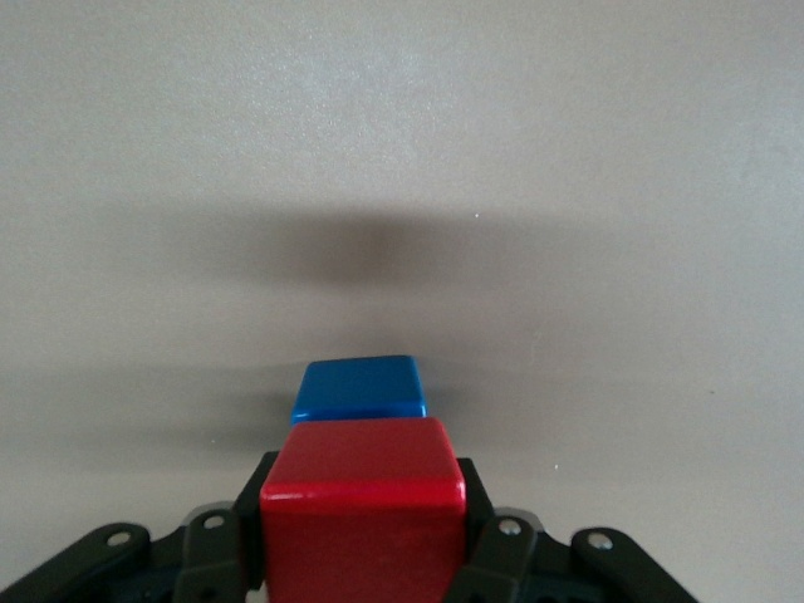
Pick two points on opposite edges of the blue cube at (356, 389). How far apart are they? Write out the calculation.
Physical size: about 4.8 cm
Endpoints: (297, 393), (421, 385)
Apparent size = sqrt((421 - 297)^2 + (393 - 385)^2) = 124 px
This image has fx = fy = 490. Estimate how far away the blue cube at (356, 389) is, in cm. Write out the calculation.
Distance from the camera = focal length * physical size / apparent size = 490 * 4.8 / 124 = 19.0 cm
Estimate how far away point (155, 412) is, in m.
0.221
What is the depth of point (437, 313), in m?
0.218
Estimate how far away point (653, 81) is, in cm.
19.9
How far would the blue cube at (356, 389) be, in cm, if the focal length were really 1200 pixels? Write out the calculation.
Distance from the camera = focal length * physical size / apparent size = 1200 * 4.8 / 124 = 46.5 cm
